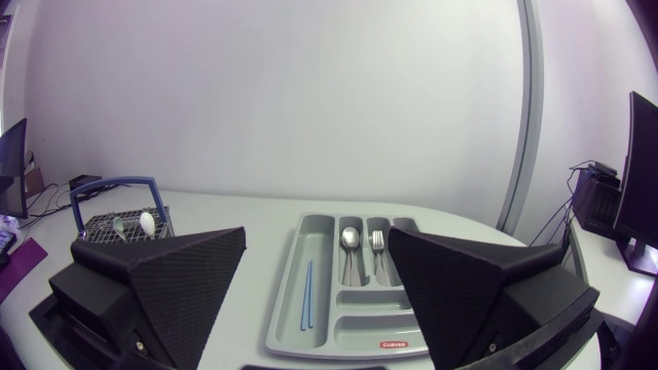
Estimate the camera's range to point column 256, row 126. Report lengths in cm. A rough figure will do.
72

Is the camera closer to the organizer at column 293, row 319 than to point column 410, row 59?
Yes.

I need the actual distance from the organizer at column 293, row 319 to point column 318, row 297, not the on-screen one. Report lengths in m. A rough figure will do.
0.06

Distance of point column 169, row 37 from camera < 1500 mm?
Yes.

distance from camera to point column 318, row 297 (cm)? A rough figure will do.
37

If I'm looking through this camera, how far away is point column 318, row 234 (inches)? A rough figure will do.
22

